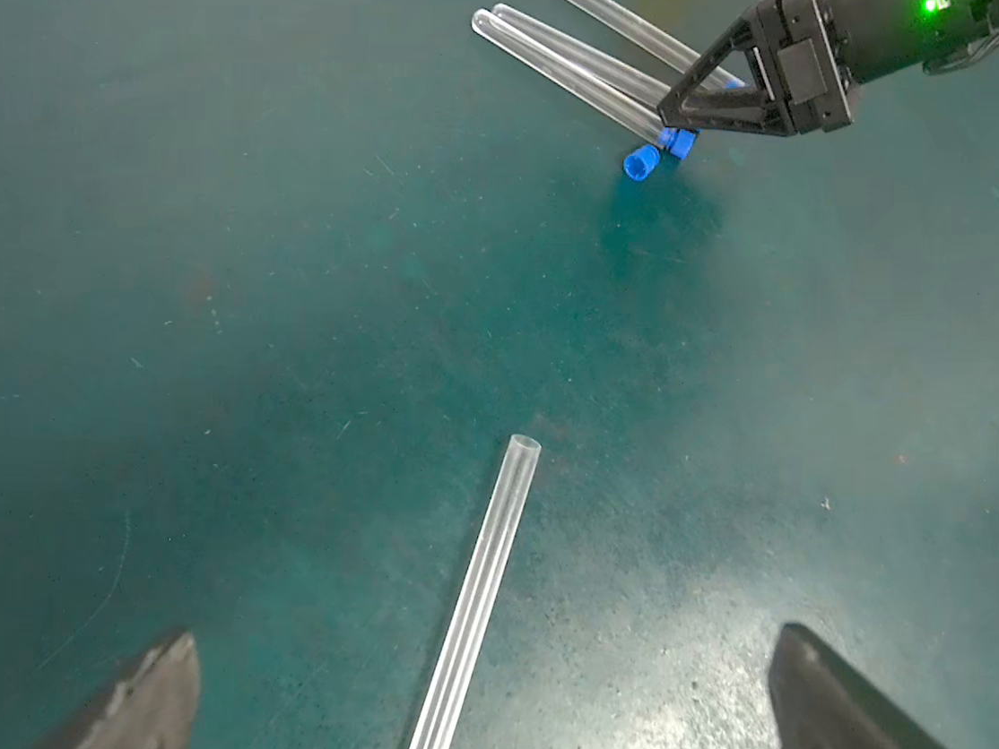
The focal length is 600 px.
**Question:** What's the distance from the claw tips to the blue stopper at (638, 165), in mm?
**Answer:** approximately 334 mm

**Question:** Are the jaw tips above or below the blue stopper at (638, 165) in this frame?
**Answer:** below

